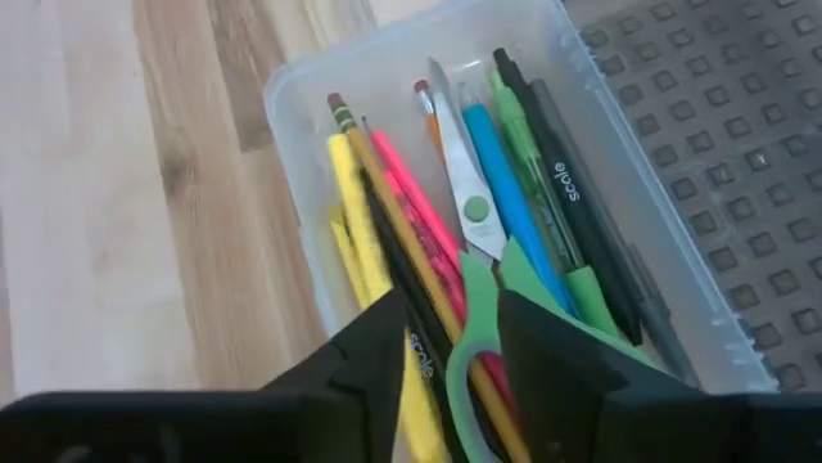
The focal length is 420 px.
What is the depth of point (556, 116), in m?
0.194
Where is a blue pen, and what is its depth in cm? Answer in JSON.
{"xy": [506, 190], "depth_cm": 18.0}
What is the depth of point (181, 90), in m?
0.227
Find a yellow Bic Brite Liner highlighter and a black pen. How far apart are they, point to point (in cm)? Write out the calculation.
Yellow Bic Brite Liner highlighter: at (418, 407), depth ≈ 16.4 cm
Black pen: at (620, 290), depth ≈ 16.9 cm
Gap across the image ≈ 9.4 cm
Depth gap = 16.9 − 16.4 = 0.5 cm
Straight-line distance = √(gap across the image² + depth gap²) = √(9.4² + 0.5²) = 9.4 cm
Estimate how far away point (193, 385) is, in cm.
19.0
